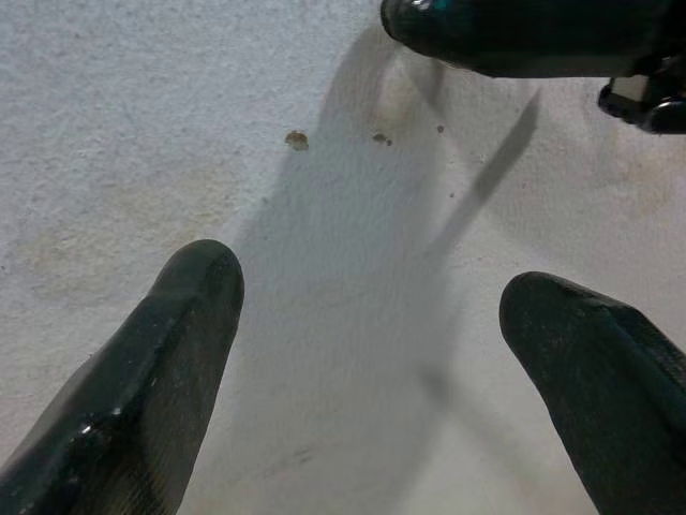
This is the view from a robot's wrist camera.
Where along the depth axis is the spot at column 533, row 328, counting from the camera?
0.093 m
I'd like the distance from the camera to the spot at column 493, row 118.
0.186 m
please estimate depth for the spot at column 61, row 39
0.114 m
